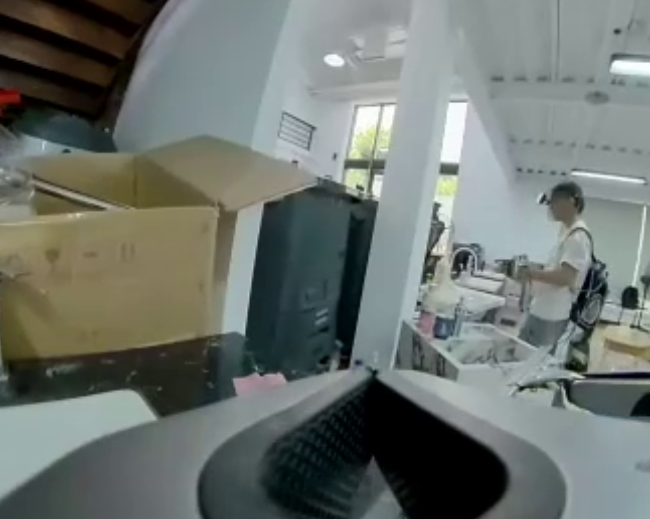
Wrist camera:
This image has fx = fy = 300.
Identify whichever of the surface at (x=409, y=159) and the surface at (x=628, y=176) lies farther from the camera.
The surface at (x=628, y=176)
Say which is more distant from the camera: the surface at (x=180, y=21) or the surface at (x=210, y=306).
The surface at (x=180, y=21)
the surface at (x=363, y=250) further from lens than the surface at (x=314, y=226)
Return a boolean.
True
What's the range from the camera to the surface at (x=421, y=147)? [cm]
140 cm
